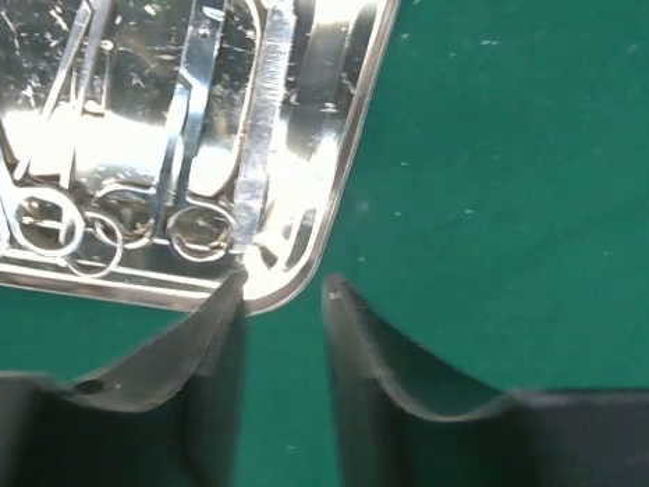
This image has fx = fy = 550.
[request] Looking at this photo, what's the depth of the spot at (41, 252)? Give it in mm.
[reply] 204 mm or so.
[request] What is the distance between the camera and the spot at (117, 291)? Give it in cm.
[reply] 21.6 cm from the camera.
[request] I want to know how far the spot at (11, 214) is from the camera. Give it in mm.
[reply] 195 mm from the camera.
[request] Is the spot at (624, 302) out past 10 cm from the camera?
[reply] Yes.
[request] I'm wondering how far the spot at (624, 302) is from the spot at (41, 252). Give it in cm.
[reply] Best guess: 25.9 cm.
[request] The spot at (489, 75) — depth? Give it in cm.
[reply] Roughly 20.5 cm.
